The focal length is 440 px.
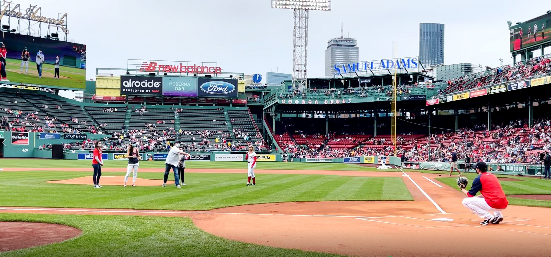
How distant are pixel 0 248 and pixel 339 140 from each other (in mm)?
61021

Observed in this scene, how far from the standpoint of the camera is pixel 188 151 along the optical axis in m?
58.4

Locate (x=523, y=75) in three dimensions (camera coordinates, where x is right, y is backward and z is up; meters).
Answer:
(25.49, -45.59, 5.39)

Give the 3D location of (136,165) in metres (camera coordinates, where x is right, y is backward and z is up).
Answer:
(-5.67, -18.09, -1.51)

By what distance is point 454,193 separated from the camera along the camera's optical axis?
59.7 ft

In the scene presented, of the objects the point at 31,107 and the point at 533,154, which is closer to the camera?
the point at 533,154

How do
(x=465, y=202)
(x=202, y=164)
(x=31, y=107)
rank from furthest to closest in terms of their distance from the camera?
(x=31, y=107)
(x=202, y=164)
(x=465, y=202)

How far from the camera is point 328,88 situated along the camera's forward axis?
74750mm

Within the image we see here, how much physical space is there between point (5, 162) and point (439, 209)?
42.2m

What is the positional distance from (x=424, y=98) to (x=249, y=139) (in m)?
25.7

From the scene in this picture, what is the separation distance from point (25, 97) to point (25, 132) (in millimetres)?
12205

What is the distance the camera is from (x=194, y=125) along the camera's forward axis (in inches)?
2744

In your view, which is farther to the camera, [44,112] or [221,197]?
[44,112]

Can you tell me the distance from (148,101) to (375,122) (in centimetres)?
3793

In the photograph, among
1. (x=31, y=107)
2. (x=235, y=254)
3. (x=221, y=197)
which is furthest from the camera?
(x=31, y=107)

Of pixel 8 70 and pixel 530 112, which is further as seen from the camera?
pixel 8 70

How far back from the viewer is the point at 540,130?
42.4 meters

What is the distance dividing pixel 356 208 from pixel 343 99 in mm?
51493

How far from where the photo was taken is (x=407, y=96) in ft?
193

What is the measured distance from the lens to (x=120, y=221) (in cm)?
976

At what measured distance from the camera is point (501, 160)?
121ft

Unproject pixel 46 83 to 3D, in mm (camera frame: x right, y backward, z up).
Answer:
(-33446, -64875, 6538)

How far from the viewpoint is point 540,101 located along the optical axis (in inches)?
1945
